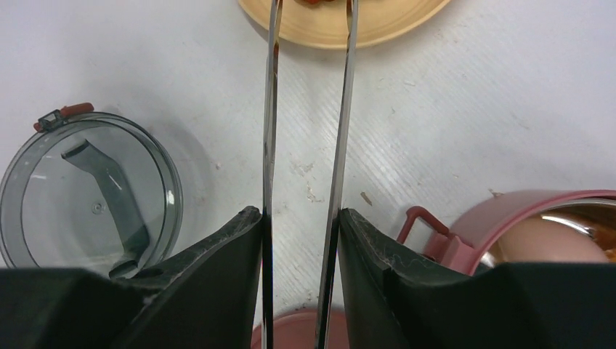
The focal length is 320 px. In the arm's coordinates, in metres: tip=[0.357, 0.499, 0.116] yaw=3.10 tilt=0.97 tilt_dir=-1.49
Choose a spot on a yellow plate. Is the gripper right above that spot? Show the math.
Yellow plate: pixel (313, 27)
Spot straight below the gripper: (323, 208)
Offset right in the picture: about -0.007 m
Offset up in the picture: about 0.142 m
Picture right, in the arm's axes = (cos(yaw), sin(yaw)) = (cos(3.10), sin(3.10)) = (-0.999, 0.042)
Picture up, in the arm's axes = (-sin(yaw), cos(yaw)) = (-0.042, -0.999)
Move = offset right * picture right + offset up * picture up = -0.007 * (-0.999, 0.042) + 0.142 * (-0.042, -0.999) = (0.001, -0.142) m
Target = tip + move = (0.357, 0.499) + (0.001, -0.142) = (0.358, 0.357) m
Length of the move = sqrt(0.001^2 + (-0.142)^2) = 0.142 m
Lined up (within 0.02 m)? 0.142 >= 0.02, so no
